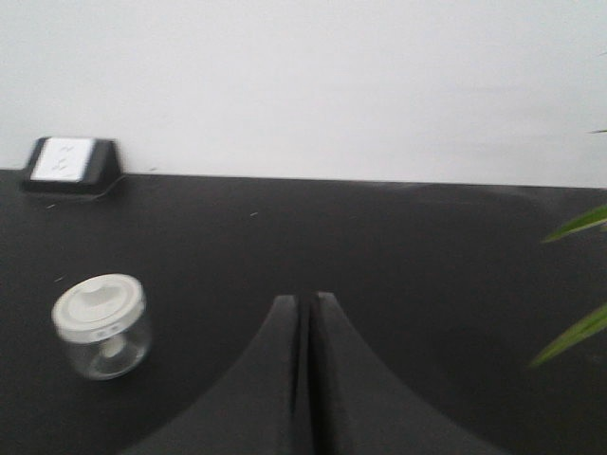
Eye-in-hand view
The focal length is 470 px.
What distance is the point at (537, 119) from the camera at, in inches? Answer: 29.0 inches
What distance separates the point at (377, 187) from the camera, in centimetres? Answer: 80.1 centimetres
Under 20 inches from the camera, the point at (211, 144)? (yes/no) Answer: no
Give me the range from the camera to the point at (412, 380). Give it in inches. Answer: 18.3 inches
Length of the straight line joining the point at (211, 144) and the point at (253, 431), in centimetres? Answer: 79.8 centimetres
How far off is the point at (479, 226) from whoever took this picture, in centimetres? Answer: 69.3 centimetres
